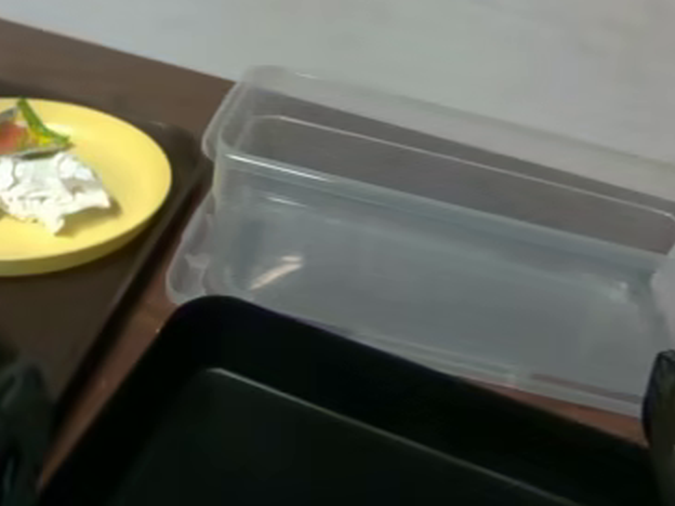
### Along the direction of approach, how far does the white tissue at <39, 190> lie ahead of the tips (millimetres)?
about 248 mm

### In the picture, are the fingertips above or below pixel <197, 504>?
above

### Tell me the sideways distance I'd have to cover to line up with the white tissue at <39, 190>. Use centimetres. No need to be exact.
left by 18 cm

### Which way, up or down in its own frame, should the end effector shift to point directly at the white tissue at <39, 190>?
down

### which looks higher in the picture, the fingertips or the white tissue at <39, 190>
the white tissue at <39, 190>

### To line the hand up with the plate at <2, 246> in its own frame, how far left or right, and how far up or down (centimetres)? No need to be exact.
left by 19 cm, down by 10 cm

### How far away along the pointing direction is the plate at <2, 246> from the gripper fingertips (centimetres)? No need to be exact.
about 22 cm

